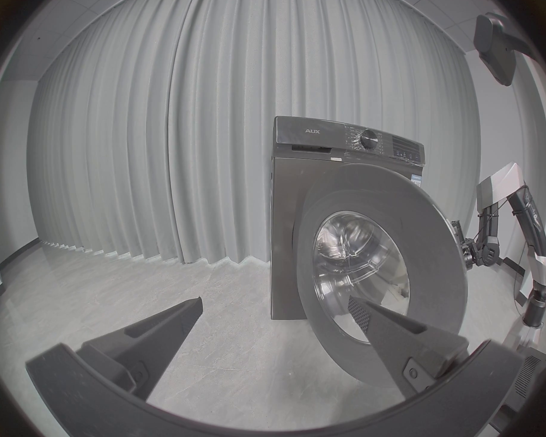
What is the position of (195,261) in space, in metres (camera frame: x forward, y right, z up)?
(1.144, -0.622, -0.344)

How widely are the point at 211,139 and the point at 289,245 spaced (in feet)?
2.791

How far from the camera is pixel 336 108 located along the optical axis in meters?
0.884

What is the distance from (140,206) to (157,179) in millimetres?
272

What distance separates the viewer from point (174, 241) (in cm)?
108.1

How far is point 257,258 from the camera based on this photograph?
1.204m

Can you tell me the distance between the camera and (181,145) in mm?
874

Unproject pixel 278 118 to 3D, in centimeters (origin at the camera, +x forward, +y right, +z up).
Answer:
(41.3, 1.5, 29.4)

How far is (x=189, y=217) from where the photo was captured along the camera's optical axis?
3.428ft

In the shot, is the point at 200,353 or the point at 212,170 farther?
the point at 212,170

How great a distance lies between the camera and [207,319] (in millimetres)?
661

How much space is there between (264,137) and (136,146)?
0.920 metres

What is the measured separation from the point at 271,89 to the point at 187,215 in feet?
3.326

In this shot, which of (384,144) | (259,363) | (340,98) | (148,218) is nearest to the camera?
(384,144)

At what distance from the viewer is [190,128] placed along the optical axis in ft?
2.800

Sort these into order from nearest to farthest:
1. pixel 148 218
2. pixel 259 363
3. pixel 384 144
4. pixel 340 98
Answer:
1. pixel 384 144
2. pixel 259 363
3. pixel 340 98
4. pixel 148 218

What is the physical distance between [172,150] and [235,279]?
0.939 meters

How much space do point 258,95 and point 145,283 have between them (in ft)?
4.722

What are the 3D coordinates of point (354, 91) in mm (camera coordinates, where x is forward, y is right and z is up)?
(787, 544, 848)

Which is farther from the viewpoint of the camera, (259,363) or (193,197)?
(193,197)

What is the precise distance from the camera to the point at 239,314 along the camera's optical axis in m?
0.715

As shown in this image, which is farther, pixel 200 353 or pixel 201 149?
pixel 201 149

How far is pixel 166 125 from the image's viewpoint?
783mm
